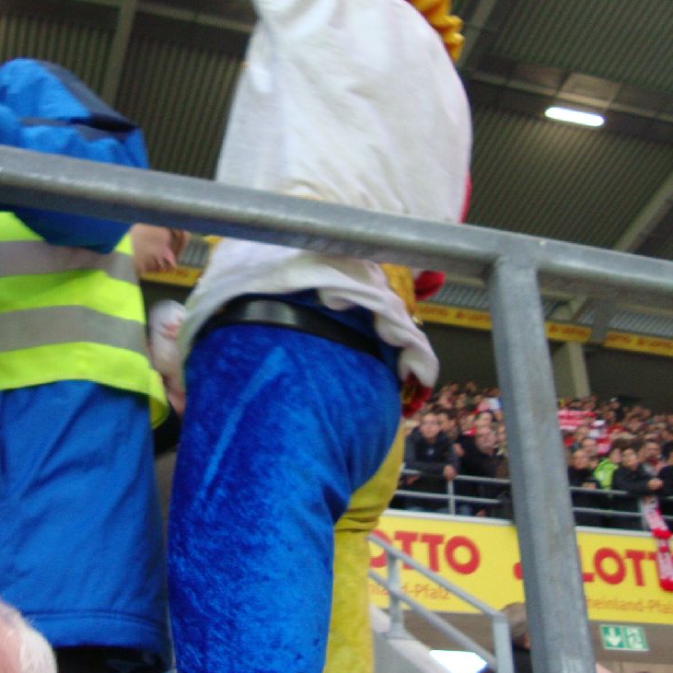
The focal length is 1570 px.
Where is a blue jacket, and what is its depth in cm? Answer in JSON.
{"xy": [38, 442], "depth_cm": 228.6}
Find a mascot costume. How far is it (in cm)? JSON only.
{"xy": [293, 307], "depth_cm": 229.5}
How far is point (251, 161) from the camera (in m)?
2.487
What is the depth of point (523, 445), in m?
1.998
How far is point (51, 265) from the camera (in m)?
2.450
